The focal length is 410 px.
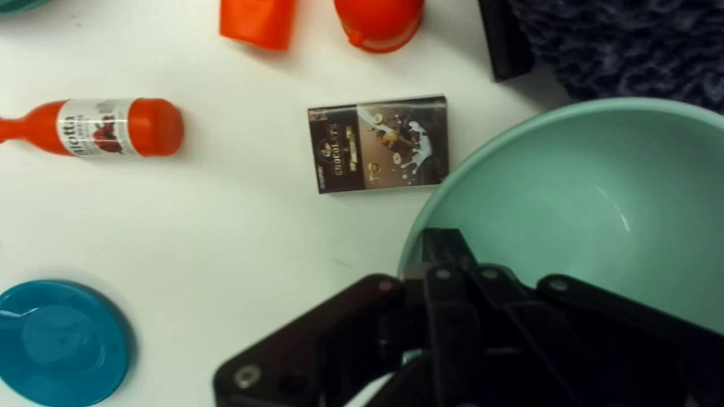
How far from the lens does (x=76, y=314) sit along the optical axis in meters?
0.284

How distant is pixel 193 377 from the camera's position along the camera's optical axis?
300mm

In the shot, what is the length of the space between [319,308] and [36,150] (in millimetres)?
244

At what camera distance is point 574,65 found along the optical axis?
0.172m

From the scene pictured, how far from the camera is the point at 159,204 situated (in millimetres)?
262

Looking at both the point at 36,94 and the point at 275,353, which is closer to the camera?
the point at 275,353

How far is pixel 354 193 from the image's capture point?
0.841ft

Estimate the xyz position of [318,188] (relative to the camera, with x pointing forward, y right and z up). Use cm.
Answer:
(23.6, -2.6, 1.0)

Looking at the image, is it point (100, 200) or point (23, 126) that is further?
point (100, 200)

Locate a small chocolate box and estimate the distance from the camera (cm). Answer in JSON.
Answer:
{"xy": [379, 144], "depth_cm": 22.6}

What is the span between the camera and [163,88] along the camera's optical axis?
0.241 meters

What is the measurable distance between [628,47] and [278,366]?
16.8cm

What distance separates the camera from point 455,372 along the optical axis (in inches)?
3.11

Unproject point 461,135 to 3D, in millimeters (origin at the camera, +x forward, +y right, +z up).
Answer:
(243, 57, 41)

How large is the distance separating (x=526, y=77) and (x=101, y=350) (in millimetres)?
330

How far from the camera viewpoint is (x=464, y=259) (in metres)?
0.140

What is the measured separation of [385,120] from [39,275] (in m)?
0.254

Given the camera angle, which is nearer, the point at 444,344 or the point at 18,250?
the point at 444,344
